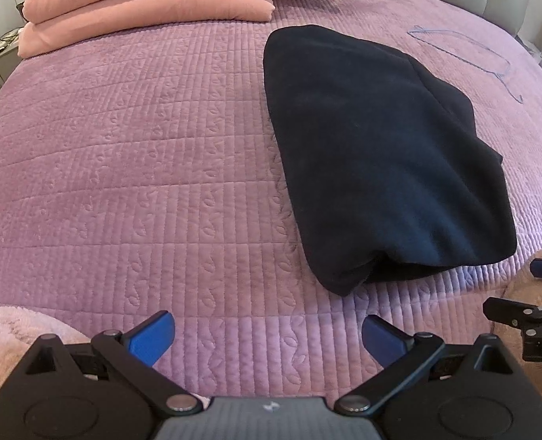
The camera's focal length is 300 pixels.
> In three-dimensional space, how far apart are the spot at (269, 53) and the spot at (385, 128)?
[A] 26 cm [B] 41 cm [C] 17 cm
[C] 17 cm
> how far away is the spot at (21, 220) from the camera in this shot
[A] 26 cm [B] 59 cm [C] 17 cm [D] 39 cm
[A] 26 cm
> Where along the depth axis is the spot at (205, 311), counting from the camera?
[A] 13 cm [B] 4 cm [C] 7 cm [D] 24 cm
[D] 24 cm
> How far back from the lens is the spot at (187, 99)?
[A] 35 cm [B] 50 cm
[A] 35 cm
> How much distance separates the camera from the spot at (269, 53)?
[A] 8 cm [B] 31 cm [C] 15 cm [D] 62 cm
[B] 31 cm
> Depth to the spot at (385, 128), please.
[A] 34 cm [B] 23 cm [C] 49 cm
[B] 23 cm
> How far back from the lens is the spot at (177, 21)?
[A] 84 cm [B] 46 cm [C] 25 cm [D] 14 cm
[B] 46 cm
